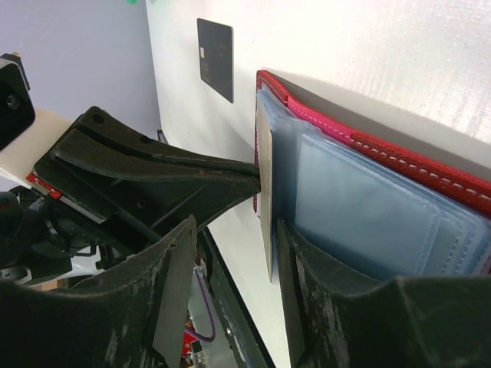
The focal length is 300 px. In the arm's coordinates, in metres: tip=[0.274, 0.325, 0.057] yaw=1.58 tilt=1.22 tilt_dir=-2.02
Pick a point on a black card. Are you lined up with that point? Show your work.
Black card: pixel (215, 49)
Going straight down, the gripper lands at: (267, 217)
Error right in the image ~ -0.134 m
Error up in the image ~ 0.078 m
Image right, in the arm's axes = (cos(yaw), sin(yaw)) = (cos(1.58), sin(1.58)) = (-0.009, 1.000)
Image up, in the arm's axes = (-sin(yaw), cos(yaw)) = (-1.000, -0.009)
Move = error right * image right + error up * image up = -0.134 * (-0.009, 1.000) + 0.078 * (-1.000, -0.009) = (-0.077, -0.135) m
Goal = tip + move = (0.274, 0.325) + (-0.077, -0.135) = (0.197, 0.190) m
Distance to move = sqrt((-0.077)**2 + (-0.135)**2) = 0.155 m
Lined up (within 0.02 m)? 0.155 >= 0.02, so no
